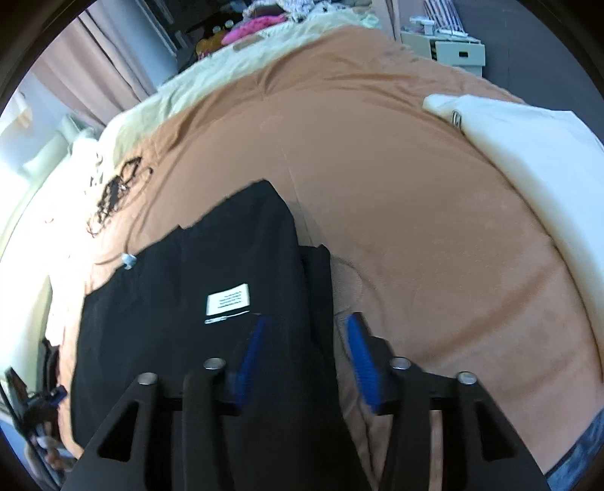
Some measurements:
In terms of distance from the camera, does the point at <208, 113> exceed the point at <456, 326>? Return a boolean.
true

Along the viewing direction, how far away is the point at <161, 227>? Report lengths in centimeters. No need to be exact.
39cm

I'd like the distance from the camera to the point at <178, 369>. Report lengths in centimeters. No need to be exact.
18cm

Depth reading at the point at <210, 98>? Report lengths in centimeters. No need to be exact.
54cm

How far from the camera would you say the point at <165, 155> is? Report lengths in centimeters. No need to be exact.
59cm

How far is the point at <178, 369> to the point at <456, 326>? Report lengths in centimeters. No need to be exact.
24cm

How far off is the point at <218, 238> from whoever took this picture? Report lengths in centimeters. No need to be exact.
24cm

